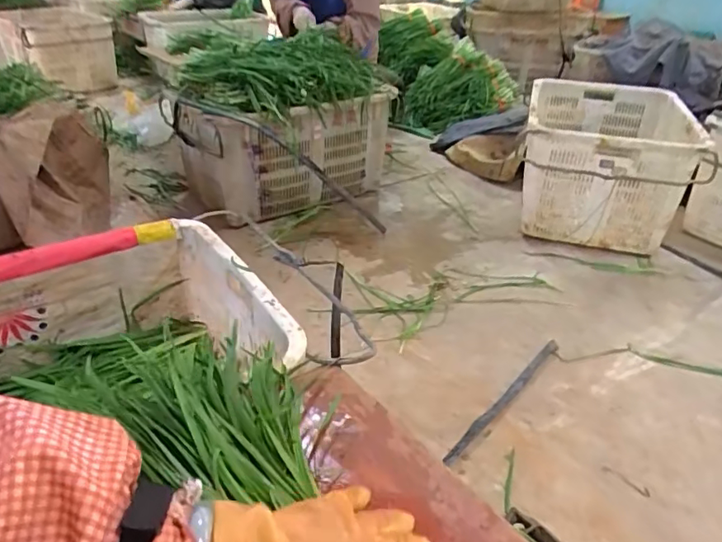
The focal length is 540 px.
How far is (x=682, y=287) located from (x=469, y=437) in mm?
889

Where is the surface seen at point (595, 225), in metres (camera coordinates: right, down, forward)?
(0.699, -0.136, 1.626)

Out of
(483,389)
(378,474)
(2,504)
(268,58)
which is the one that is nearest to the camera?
(2,504)

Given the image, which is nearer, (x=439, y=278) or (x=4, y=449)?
(x=4, y=449)

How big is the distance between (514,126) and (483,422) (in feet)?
4.450

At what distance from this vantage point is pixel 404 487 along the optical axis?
1.721 feet

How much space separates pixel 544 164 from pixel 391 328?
691 mm

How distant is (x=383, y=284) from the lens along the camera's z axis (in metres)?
1.474

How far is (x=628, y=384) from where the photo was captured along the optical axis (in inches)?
46.46

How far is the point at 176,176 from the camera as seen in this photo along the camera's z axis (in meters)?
2.034

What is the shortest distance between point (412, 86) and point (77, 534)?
2502 millimetres

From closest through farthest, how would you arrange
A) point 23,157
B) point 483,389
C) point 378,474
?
point 378,474 → point 483,389 → point 23,157

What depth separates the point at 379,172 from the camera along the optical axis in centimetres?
198.4

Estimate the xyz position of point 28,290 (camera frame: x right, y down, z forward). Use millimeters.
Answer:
(-545, 32, 868)

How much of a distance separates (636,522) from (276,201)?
4.298 feet

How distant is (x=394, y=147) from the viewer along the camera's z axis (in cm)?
228.9

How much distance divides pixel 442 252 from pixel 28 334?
43.31 inches

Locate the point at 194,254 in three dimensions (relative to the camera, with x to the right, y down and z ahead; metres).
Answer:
(-0.310, -0.031, 0.993)

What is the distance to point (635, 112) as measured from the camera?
1.929 metres

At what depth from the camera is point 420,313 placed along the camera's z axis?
1.376m

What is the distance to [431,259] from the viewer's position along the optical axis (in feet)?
5.182

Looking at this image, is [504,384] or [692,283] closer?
[504,384]
